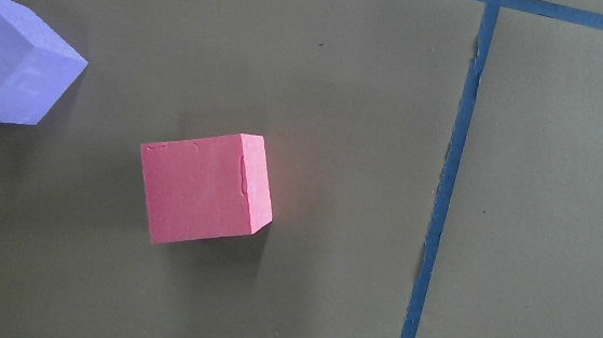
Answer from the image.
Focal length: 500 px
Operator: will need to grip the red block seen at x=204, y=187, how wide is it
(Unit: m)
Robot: about 0.081 metres
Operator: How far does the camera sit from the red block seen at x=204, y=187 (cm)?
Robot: about 29.3 centimetres
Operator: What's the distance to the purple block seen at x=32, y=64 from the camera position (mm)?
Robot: about 311 millimetres
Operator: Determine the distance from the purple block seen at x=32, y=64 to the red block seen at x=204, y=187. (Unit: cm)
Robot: about 13.8 centimetres
